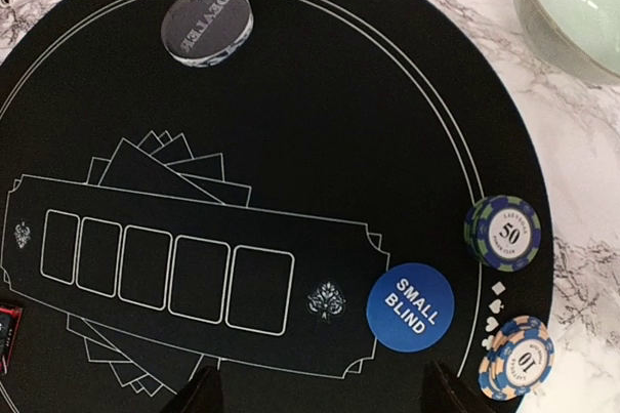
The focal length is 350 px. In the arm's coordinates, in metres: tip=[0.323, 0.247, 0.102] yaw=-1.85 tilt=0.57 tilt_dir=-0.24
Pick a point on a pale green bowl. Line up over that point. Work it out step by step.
Pale green bowl: pixel (586, 13)
Going straight down, the gripper lands at: (324, 321)
Error right in the picture ≈ 0.184 m
Error up in the picture ≈ 0.190 m
Picture right, in the arm's axes = (cos(yaw), sin(yaw)) = (cos(-1.85), sin(-1.85)) = (-0.276, -0.961)
Picture up, in the arm's axes = (-sin(yaw), cos(yaw)) = (0.961, -0.276)
Move = error right * picture right + error up * picture up = 0.184 * (-0.276, -0.961) + 0.190 * (0.961, -0.276) = (0.132, -0.229) m
Target = tip + move = (0.323, 0.247) + (0.132, -0.229) = (0.455, 0.018) m
Length of the move = sqrt(0.132^2 + (-0.229)^2) = 0.264 m
Lined up before moving (within 0.02 m)? 0.264 >= 0.02, so no
